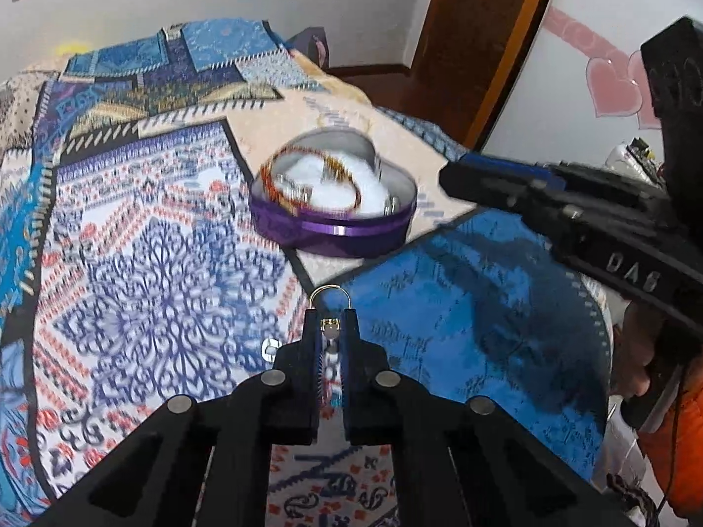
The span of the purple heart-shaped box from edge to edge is 9.4 centimeters.
